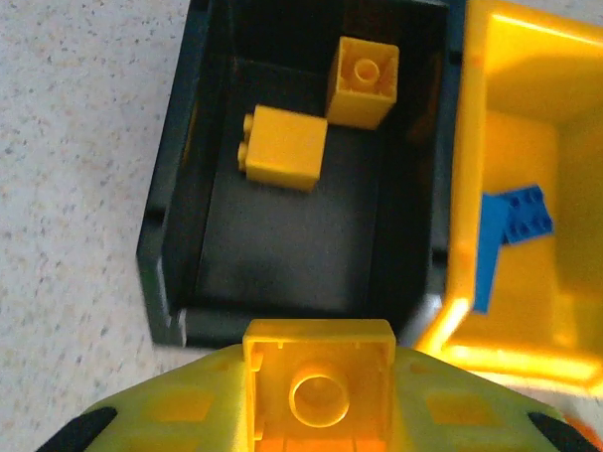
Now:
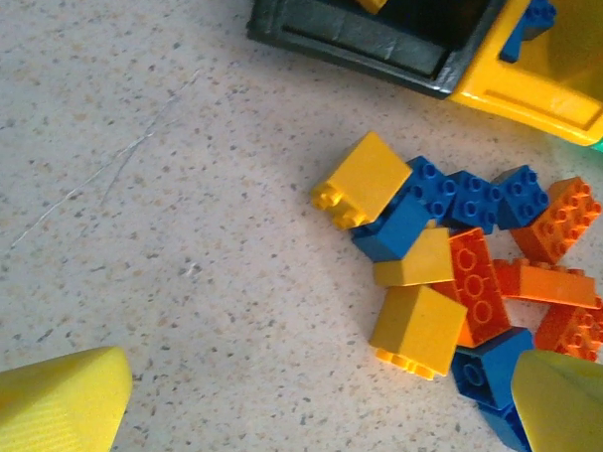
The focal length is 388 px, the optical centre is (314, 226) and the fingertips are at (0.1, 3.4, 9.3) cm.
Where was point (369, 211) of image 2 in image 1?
out of view
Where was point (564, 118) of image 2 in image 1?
[556, 378]
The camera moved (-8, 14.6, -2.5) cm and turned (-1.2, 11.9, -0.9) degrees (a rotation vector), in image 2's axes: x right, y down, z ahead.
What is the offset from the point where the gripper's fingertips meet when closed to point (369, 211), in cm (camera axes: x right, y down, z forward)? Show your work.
Same point in image 1: out of view, so can't triangulate
Depth by eye ≈ 19.5 cm
Right of the camera = (x - centre x) * depth / focal length = (369 - 314) * 19.5 / 388 = 2.8 cm
Down from the camera = (y - centre y) * depth / focal length = (211 - 226) * 19.5 / 388 = -0.8 cm
Offset = (right, down, depth) - fingertips = (2.8, -0.8, 19.5) - (0.1, 3.4, 9.3) = (2.7, -4.2, 10.2) cm
Between the fingers? no
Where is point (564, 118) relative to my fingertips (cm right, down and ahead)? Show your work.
Same point in image 1: (556, 378)
Lens distortion: small
Without the rotation = (556, 378) rotated by (1.2, -11.9, 0.9) degrees = (452, 357)
Parallax in y = 357 - 118 = 239 px
Pixels from centre = 357 - 226 = 131 px
Depth = (focal length * move down - pixels from centre * move ahead) / parallax = (388 * 14.6 - 131 * (-2.5)) / 239 = (5664.8 - (-327.5)) / 239 = 5992.3 / 239 = 25.1 cm
Right of the camera ≈ 16.4 cm
Down from the camera ≈ -7.1 cm
Offset = (right, down, depth) - fingertips = (16.4, -7.1, 25.1) - (0.1, 3.4, 9.3) = (16.3, -10.5, 15.8) cm
Between the fingers? no
